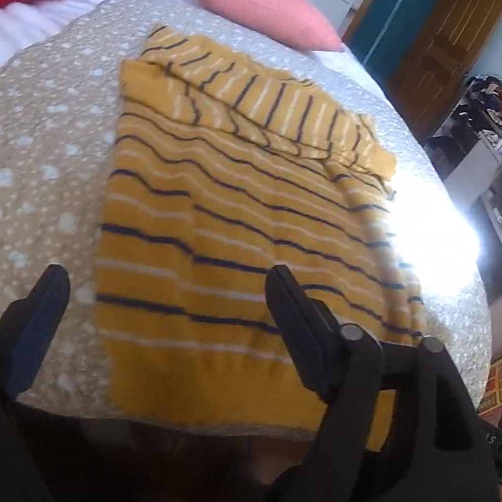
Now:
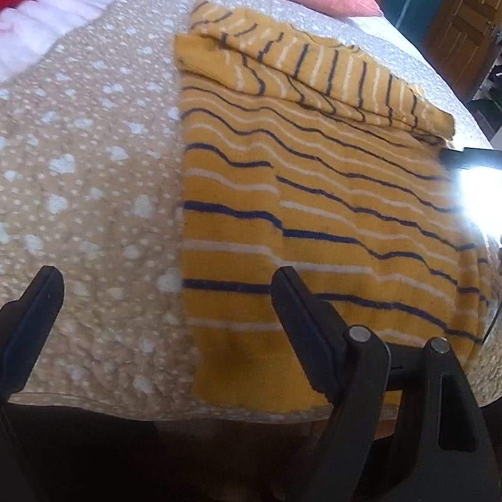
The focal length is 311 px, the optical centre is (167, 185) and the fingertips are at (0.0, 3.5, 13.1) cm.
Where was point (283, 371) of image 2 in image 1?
[189, 386]
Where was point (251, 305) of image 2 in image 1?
[158, 323]
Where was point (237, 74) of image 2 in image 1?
[175, 103]
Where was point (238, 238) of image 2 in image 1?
[146, 261]
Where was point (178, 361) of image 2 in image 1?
[97, 365]
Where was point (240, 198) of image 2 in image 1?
[154, 224]
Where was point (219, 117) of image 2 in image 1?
[149, 145]
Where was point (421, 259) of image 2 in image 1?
[340, 293]
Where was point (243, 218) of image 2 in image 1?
[153, 243]
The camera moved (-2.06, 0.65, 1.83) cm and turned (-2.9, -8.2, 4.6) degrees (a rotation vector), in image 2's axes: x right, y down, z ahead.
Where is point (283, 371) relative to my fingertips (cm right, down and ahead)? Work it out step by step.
In image 1: (189, 386)
Lens distortion: too large to triangulate
Estimated depth: about 14.4 cm
Right of the camera: about 6.6 cm
Down from the camera: about 10.5 cm
Offset = (right, down, depth) - fingertips = (6.6, 10.5, 14.4) - (0.0, 3.5, 13.1) = (6.6, 7.0, 1.3) cm
If I closed now, would that point be between the fingertips? no
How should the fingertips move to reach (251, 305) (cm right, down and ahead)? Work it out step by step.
In image 1: (158, 323)
Lens distortion: too large to triangulate
Estimated depth: about 15.0 cm
Right of the camera: about 4.4 cm
Down from the camera: about 6.3 cm
Offset = (right, down, depth) - fingertips = (4.4, 6.3, 15.0) - (0.0, 3.5, 13.1) = (4.4, 2.8, 1.9) cm
If I closed now, would that point be between the fingertips? no
